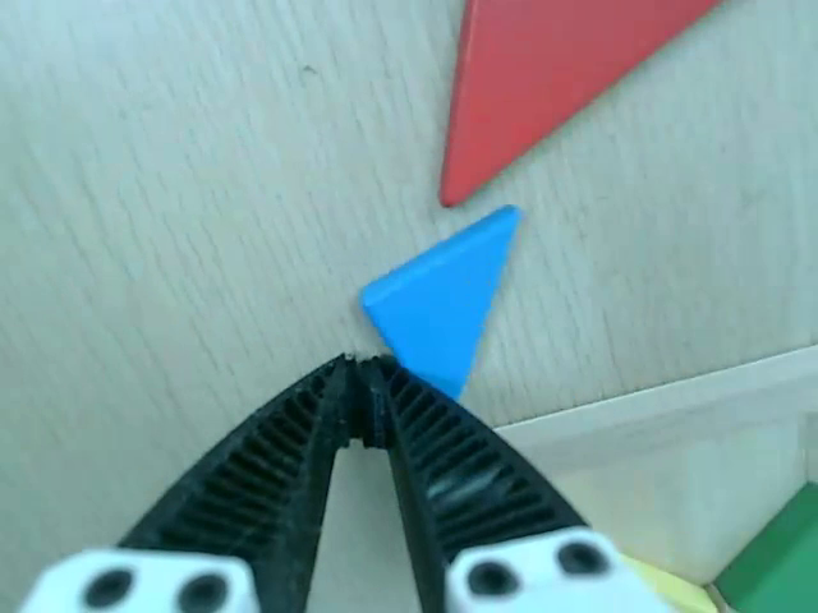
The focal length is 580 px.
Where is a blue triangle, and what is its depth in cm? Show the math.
Pixel: (441, 300)
Edges: (389, 271), (491, 305)
Span in pixels = √((491 - 389)² + (305 - 271)²) = 108 px
Physical span ≈ 2.1 cm
Distance = focal length · physical span / span in pixels = 580 · 2.1 / 108 = 11.3 cm
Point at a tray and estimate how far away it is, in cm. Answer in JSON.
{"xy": [716, 385], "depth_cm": 12.5}
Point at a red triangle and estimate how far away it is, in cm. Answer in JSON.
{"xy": [548, 77], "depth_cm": 10.2}
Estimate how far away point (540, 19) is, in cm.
9.8
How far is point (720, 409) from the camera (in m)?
0.13
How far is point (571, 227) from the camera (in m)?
0.12
